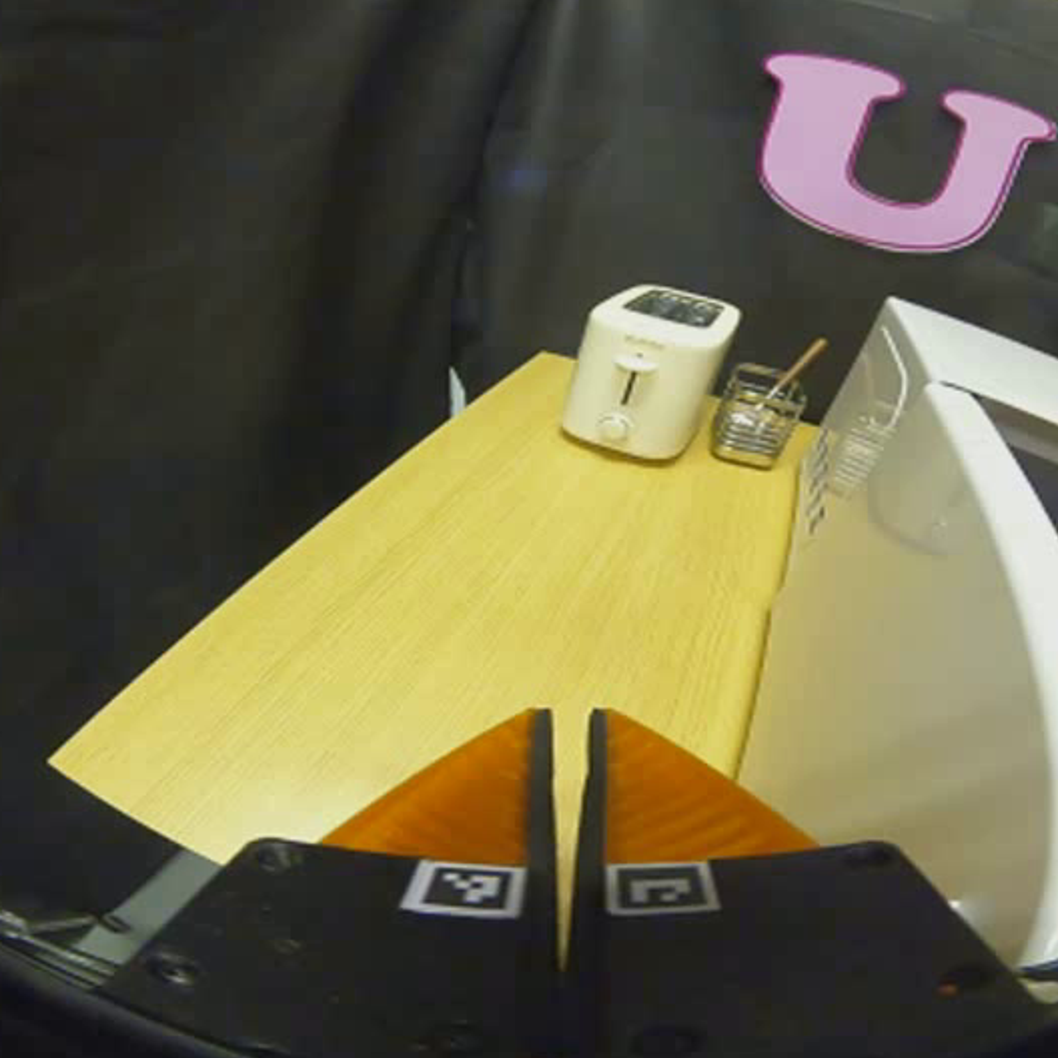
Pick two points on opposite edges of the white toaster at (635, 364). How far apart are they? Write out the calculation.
Real size ≈ 12.7 cm
Endpoints: (580, 346), (711, 390)
Apparent size = √((711 − 580)² + (390 − 346)²) = 138 px
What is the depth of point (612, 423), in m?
0.579
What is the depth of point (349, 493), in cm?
76.6
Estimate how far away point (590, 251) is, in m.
0.709
